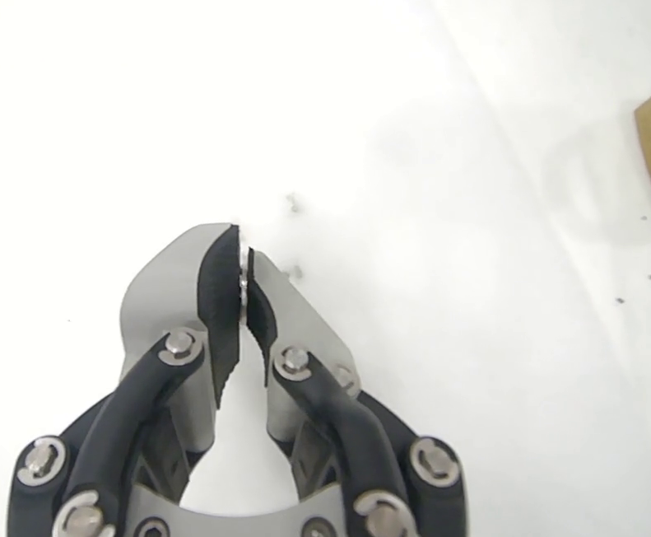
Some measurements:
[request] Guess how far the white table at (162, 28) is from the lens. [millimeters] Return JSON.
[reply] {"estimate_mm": 171}
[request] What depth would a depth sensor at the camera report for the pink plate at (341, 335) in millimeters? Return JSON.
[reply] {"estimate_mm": null}
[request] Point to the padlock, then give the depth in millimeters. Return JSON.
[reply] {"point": null, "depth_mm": null}
